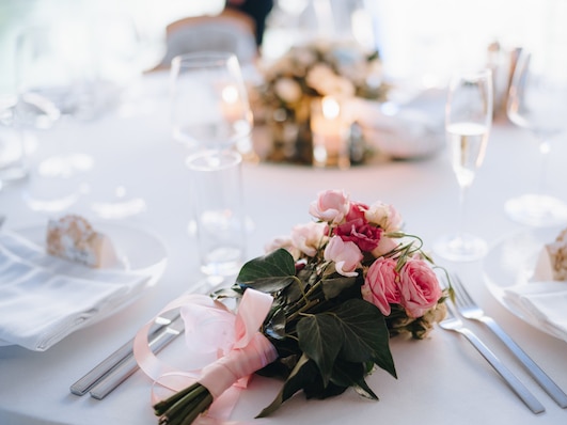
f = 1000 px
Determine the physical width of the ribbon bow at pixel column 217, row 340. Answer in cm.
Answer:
That'd be about 11.8 centimeters.
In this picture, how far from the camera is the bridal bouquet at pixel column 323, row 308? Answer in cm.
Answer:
Approximately 86.5 centimeters.
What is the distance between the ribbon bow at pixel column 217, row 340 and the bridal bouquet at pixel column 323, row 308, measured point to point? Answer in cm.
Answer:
9.5 centimeters or so.
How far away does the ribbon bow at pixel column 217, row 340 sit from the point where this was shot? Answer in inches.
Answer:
Looks like 34.0 inches.
